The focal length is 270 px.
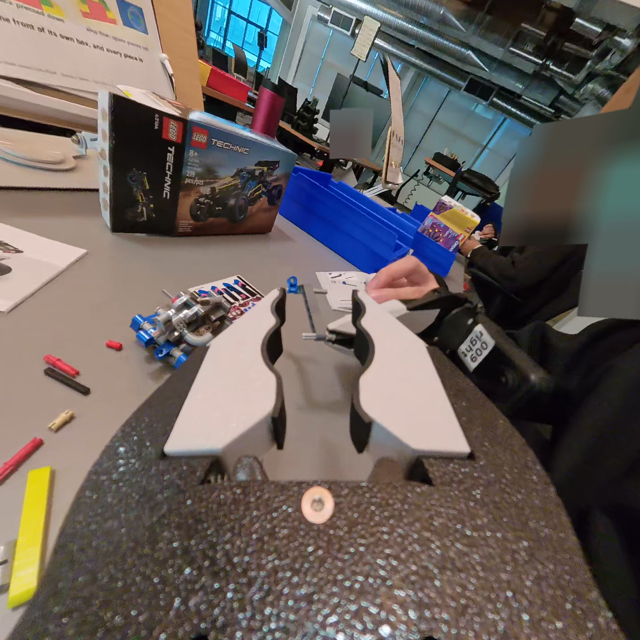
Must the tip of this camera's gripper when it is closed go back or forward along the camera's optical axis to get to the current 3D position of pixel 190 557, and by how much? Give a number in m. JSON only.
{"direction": "back", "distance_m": 0.109}

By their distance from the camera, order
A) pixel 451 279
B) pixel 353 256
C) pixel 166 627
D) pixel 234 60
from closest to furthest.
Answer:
pixel 166 627
pixel 353 256
pixel 451 279
pixel 234 60

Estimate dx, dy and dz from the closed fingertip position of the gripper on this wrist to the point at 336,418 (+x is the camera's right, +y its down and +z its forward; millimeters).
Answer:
(15, 109, 104)

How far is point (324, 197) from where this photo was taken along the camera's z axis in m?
0.55

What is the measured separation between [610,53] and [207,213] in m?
5.27

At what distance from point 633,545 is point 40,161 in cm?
71.1

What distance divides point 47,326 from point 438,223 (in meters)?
0.94

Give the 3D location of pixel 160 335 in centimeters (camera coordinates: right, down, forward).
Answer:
(-11.8, 1.1, 20.0)

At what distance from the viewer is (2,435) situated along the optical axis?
0.15 m

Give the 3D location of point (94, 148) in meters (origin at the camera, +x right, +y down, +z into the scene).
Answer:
(-0.375, -0.286, 0.446)

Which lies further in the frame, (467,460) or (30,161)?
(30,161)

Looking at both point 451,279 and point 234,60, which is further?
point 234,60

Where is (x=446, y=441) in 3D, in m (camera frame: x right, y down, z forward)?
(0.031, 0.029, 0.065)

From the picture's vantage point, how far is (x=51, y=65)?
10.30 inches

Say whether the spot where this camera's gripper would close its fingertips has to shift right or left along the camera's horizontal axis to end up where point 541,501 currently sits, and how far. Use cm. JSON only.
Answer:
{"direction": "right", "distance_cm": 4.5}

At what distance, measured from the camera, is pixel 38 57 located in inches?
9.96

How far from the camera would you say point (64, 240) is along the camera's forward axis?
0.28 m

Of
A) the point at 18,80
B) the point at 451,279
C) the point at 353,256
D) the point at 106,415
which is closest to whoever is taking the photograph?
the point at 106,415

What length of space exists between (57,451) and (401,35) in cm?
713.5

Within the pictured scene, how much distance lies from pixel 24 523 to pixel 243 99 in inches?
99.72

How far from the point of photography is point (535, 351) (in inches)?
14.93

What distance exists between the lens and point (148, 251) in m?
0.32

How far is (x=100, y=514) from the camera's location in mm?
52

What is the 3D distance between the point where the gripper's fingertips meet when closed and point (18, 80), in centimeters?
35.8

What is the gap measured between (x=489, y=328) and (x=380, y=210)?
20.96 inches

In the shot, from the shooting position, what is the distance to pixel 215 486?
0.172 ft
